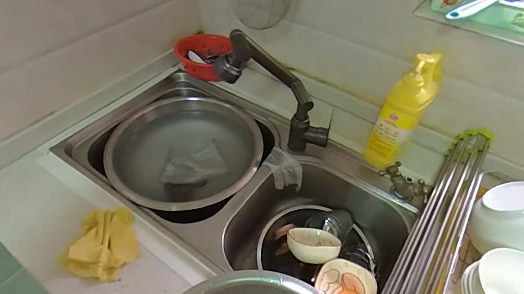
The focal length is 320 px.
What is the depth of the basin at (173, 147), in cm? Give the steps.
Edge pixels: (103, 154), (262, 154)
True size ≈ 38.1 cm
Size in the image = 262 − 103 = 159 px
Depth = focal length × true size / size in the image = 320 × 38.1 / 159 = 76.7 cm
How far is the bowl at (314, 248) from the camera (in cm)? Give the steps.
Edge pixels: (286, 242), (341, 248)
True size ≈ 10.4 cm
Size in the image = √((341 − 286)² + (248 − 242)²) = 55 px
Depth = focal length × true size / size in the image = 320 × 10.4 / 55 = 60.5 cm
